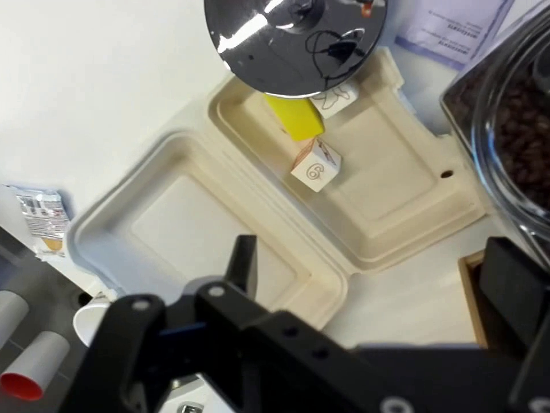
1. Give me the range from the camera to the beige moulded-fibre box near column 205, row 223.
Around 16.5 inches.
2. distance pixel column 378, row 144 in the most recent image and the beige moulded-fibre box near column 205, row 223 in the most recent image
Around 7.2 inches.
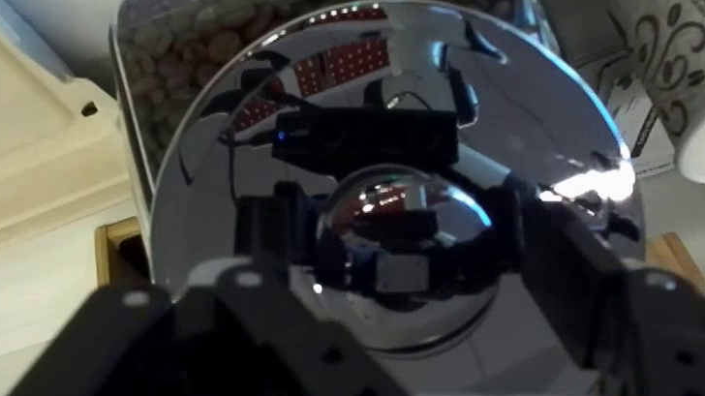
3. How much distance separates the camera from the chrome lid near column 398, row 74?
Around 7.0 inches.
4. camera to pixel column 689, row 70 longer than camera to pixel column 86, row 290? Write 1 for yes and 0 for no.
0
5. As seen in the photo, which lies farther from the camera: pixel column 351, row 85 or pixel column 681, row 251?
Pixel column 681, row 251.
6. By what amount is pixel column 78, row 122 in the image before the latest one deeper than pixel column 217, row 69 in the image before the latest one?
Around 2.2 inches.
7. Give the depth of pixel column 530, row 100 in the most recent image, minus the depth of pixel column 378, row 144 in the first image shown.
-7.4 inches.
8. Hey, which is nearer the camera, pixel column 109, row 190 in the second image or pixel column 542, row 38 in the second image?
Pixel column 542, row 38 in the second image.
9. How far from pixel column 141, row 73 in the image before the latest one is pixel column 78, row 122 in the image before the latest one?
Around 3.6 inches.
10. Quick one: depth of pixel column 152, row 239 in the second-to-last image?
Around 16.0 inches.
